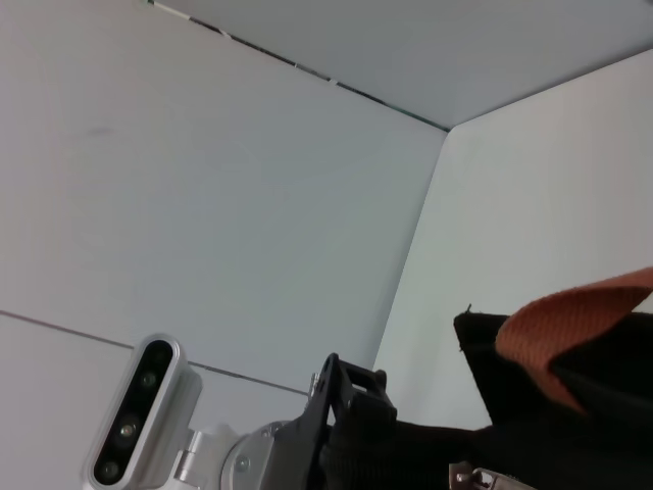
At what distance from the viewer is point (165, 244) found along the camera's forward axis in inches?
29.42

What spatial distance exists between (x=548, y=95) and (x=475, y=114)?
5.00 inches

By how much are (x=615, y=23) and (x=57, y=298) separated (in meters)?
0.63

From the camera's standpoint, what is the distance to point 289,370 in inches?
31.34

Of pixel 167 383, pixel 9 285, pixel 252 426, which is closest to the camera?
pixel 167 383

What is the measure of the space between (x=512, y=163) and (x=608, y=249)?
20.5cm

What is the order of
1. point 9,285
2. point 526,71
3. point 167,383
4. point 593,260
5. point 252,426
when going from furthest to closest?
point 252,426, point 9,285, point 526,71, point 593,260, point 167,383

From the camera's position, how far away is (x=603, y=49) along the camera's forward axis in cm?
53.4

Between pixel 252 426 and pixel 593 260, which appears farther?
pixel 252 426

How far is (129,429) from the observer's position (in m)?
0.30

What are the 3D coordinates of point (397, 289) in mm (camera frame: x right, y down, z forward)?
(87, 57, 839)

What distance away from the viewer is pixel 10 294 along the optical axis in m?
0.70

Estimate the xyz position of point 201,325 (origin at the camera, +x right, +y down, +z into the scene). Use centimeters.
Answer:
(-16.2, 9.6, 76.1)

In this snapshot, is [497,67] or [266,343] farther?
[266,343]

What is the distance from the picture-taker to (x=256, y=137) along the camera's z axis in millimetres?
778

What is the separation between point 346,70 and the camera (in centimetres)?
75.3

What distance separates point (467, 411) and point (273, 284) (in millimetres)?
298

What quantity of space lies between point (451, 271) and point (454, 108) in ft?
0.66

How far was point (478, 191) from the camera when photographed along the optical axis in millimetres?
716

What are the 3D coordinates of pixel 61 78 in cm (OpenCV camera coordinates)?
(-31.0, -19.3, 71.1)

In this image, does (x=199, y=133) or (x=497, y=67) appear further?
(x=199, y=133)

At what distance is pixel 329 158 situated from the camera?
80.7cm

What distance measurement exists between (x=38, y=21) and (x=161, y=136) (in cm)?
18.0
